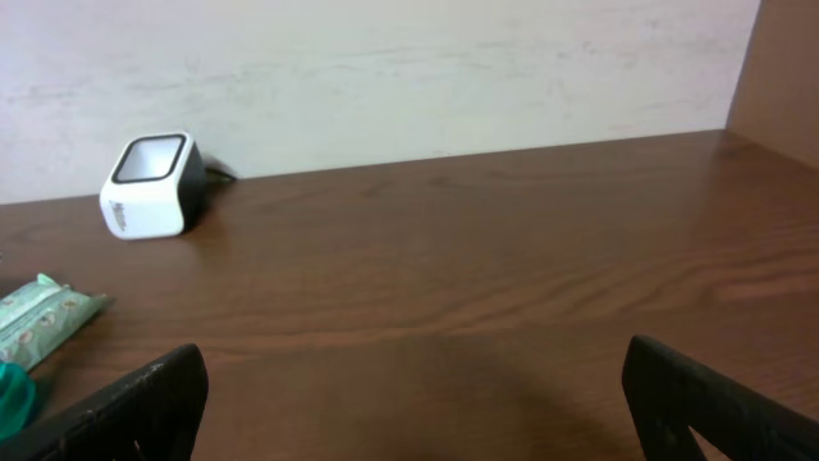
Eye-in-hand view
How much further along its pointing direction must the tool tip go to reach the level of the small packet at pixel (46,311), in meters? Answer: 0.204 m
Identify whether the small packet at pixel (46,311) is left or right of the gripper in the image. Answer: Left
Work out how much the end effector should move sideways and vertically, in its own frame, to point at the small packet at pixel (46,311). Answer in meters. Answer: Left 0.295 m / down 0.130 m
